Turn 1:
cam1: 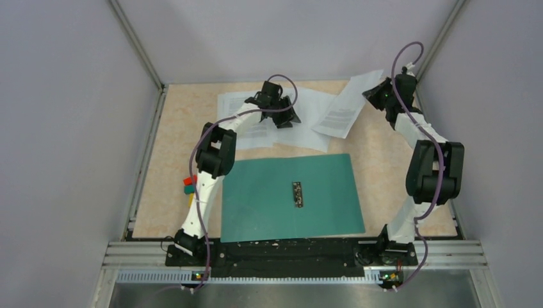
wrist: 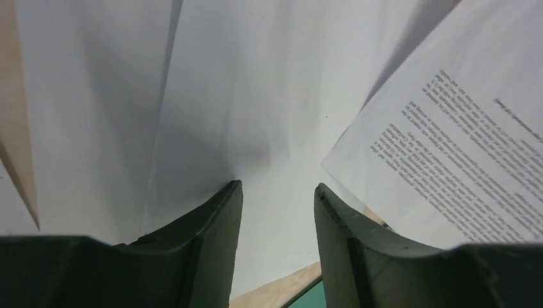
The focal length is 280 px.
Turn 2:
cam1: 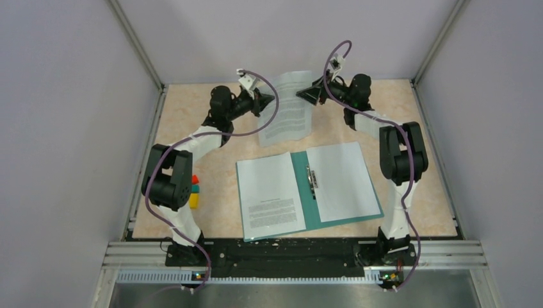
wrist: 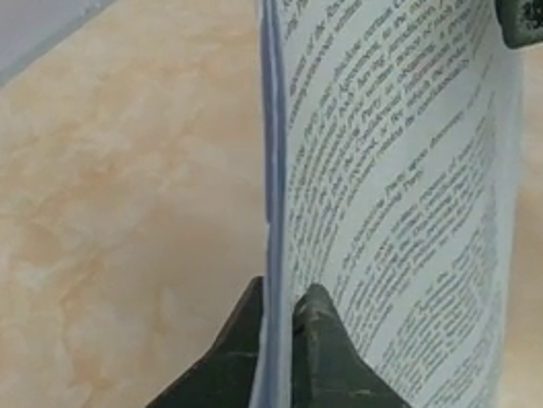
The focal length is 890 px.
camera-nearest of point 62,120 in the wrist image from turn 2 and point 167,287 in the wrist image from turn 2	Point 167,287 in the wrist image from turn 2
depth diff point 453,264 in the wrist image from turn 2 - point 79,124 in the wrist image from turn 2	-24 cm
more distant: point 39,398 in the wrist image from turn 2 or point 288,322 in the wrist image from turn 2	Point 39,398 in the wrist image from turn 2
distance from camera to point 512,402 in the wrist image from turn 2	37 cm
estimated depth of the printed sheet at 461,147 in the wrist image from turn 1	20 cm
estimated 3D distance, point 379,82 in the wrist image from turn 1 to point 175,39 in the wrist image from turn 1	15 cm
